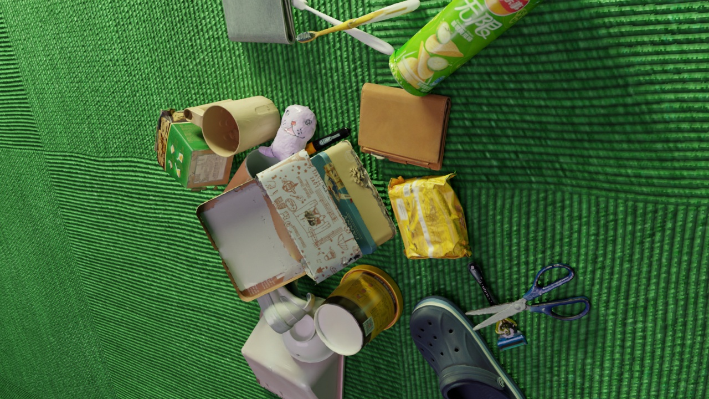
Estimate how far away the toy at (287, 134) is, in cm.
82.1
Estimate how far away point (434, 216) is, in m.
0.718
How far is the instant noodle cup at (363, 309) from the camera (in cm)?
83.2
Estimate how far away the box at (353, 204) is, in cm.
78.1
